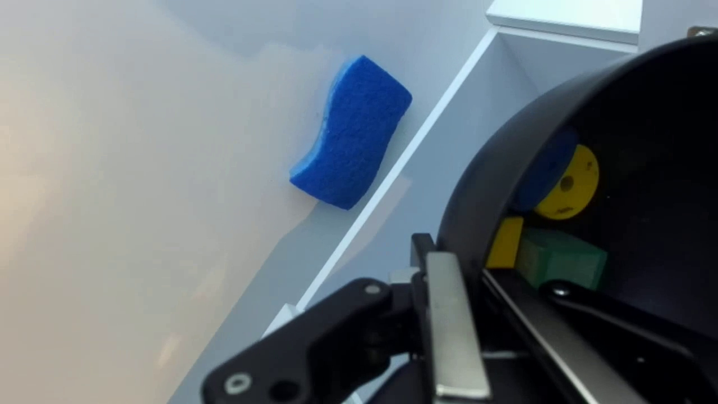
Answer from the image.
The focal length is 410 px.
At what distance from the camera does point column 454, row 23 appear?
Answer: Point column 454, row 23 has a depth from the camera of 0.338 m.
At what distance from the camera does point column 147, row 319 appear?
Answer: Point column 147, row 319 has a depth from the camera of 0.321 m.
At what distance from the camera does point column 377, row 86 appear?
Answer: Point column 377, row 86 has a depth from the camera of 0.312 m.
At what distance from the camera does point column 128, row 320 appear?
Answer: Point column 128, row 320 has a depth from the camera of 0.315 m.
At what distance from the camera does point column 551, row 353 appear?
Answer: Point column 551, row 353 has a depth from the camera of 0.086 m.
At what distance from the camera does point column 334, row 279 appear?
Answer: Point column 334, row 279 has a depth from the camera of 0.305 m.
